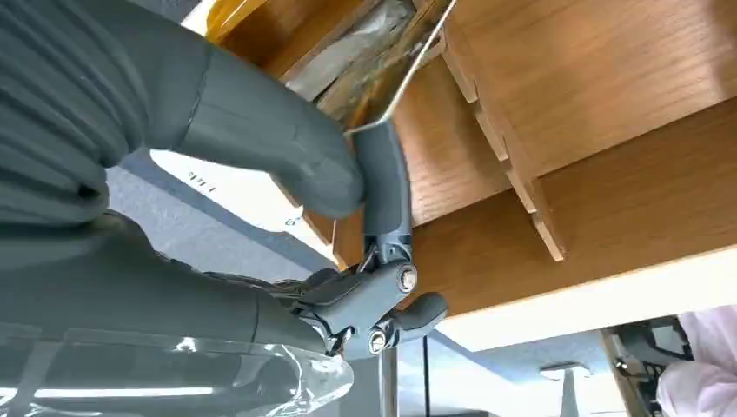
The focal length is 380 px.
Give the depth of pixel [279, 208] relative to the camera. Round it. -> About 29 cm.
